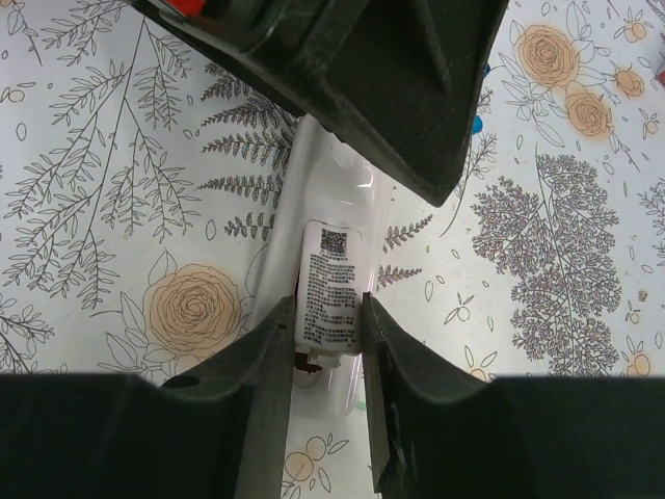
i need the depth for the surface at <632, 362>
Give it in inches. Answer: The surface at <632, 362> sits about 8.3 in away.
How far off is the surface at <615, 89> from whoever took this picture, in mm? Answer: About 239 mm from the camera.
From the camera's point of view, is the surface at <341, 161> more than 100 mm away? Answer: yes
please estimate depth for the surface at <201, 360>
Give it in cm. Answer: I'd say 17.2 cm.
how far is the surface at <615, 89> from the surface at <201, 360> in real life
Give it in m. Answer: Just about 0.273 m.
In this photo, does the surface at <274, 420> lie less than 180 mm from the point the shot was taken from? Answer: yes
